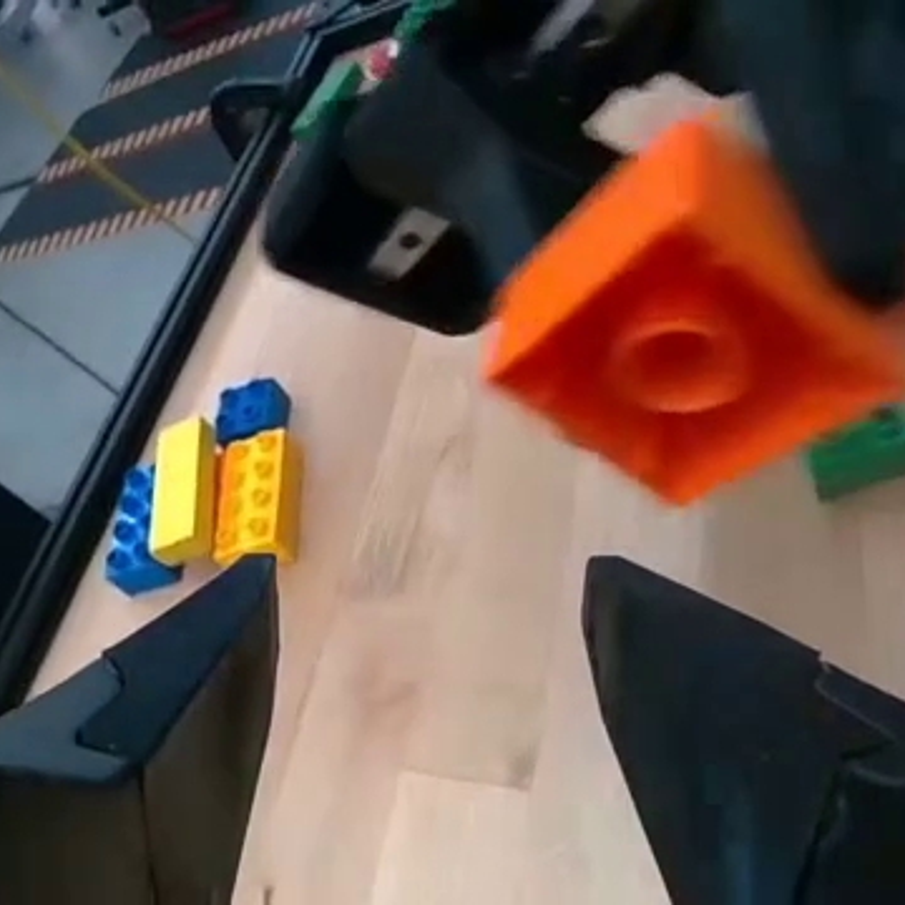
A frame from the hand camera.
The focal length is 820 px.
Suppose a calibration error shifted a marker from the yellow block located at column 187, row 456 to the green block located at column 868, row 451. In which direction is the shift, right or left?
Right
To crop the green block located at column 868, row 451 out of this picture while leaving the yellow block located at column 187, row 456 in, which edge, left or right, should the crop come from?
Right
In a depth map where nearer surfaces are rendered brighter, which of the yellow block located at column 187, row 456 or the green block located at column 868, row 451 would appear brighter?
The green block
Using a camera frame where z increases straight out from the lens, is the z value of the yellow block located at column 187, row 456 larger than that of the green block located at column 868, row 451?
Yes
